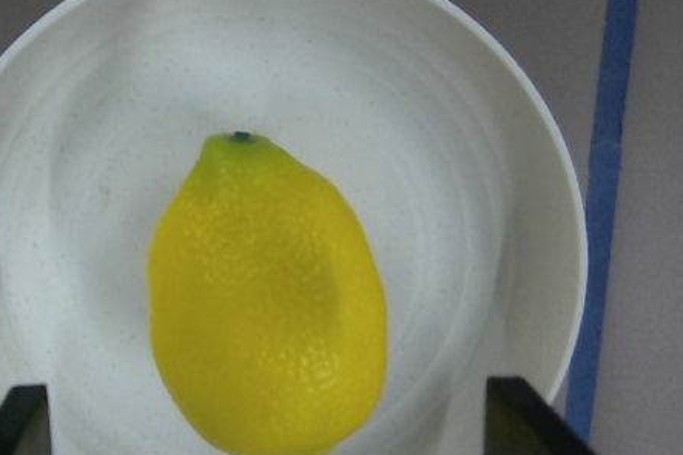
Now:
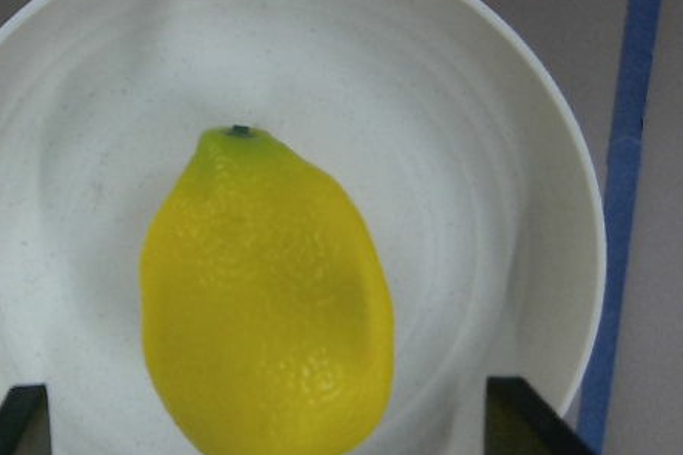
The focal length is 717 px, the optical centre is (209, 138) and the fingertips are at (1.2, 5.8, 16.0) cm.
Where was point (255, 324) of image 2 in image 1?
[257, 317]
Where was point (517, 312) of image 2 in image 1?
[505, 307]
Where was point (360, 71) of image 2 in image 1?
[354, 80]
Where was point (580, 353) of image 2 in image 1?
[565, 347]
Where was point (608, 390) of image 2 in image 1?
[594, 382]
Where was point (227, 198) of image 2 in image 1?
[230, 199]
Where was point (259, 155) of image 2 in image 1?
[260, 159]
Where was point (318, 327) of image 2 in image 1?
[316, 320]
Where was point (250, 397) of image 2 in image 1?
[253, 385]
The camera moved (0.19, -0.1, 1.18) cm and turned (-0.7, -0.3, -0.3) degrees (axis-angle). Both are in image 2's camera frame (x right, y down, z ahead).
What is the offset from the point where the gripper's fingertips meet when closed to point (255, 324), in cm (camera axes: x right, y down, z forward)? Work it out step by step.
In image 1: (257, 317)
Lens distortion: small
With the camera's turn undone = (257, 317) rotated by (0.7, 0.3, 0.3) degrees = (260, 308)
Disparity in y = 308 − 324 = -16 px
Pixels from centre = 308 − 138 = 170 px
Depth = (focal length × move down − pixels from centre × move ahead) / disparity = (717 × (-0.1) − 170 × 1.18) / (-16) = (-71.7 − 200.6) / (-16) = -272.3 / (-16) = 17.0 cm
Right of the camera = (x − centre x) × depth / focal length = (255 − 209) × 17.0 / 717 = 1.1 cm
Down from the camera = (y − centre y) × depth / focal length = (324 − 138) × 17.0 / 717 = 4.4 cm
From the fingertips = (right, down, depth) − fingertips = (1.1, 4.4, 17.0) − (1.2, 5.8, 16.0) = (-0.1, -1.4, 1.0) cm
Between the fingers? maybe
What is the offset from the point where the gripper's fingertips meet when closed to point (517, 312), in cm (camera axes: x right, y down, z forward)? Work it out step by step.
In image 1: (505, 307)
Lens distortion: small, but the point shifts too little to triangulate reliably
Depth ≈ 22.1 cm
Right of the camera = (x − centre x) × depth / focal length = (517 − 209) × 22.1 / 717 = 9.5 cm
Down from the camera = (y − centre y) × depth / focal length = (312 − 138) × 22.1 / 717 = 5.4 cm
From the fingertips = (right, down, depth) − fingertips = (9.5, 5.4, 22.1) − (1.2, 5.8, 16.0) = (8.3, -0.4, 6.1) cm
Between the fingers? no
